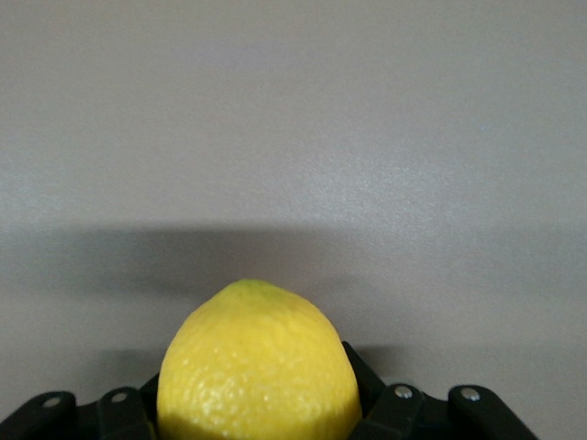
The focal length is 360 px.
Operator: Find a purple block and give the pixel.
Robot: I don't see any purple block in this image.
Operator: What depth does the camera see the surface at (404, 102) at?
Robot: Around 0.153 m.
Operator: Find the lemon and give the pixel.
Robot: (260, 368)
